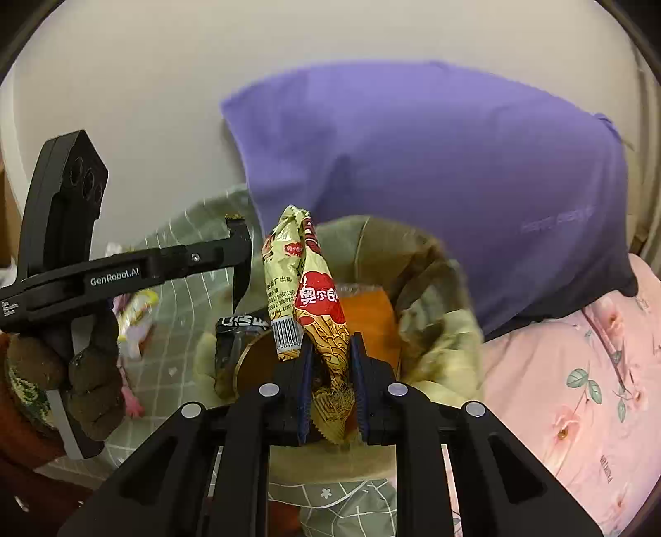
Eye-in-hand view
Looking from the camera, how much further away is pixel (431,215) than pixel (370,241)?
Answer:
3.1 in
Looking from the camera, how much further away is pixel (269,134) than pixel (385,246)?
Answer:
3.0 in
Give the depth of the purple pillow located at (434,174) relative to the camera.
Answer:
11.4 in
